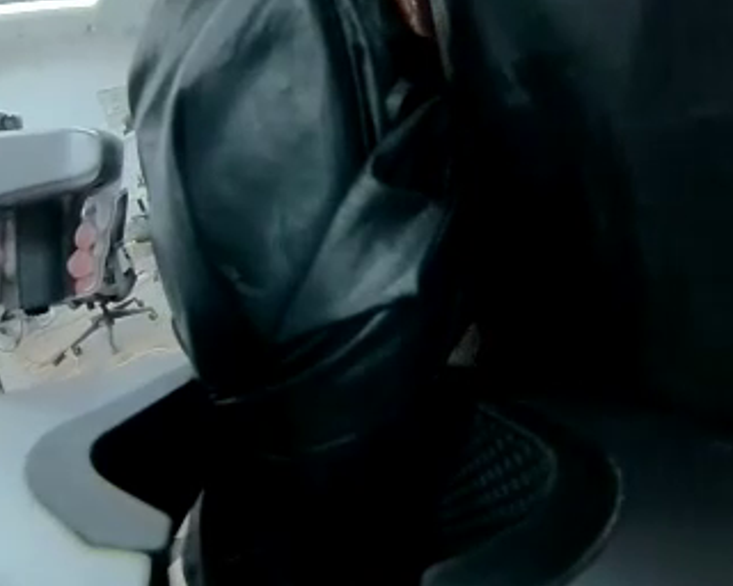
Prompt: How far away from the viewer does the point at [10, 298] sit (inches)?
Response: About 5.7 in.

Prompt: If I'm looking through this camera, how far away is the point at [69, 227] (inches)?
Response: About 5.8 in.

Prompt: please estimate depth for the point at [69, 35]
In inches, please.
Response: About 96.1 in.

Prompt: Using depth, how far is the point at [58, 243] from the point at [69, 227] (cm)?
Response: About 1.3 cm.

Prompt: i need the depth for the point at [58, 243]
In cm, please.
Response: About 14.9 cm.

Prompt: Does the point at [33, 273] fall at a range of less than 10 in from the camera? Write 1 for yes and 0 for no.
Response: 1

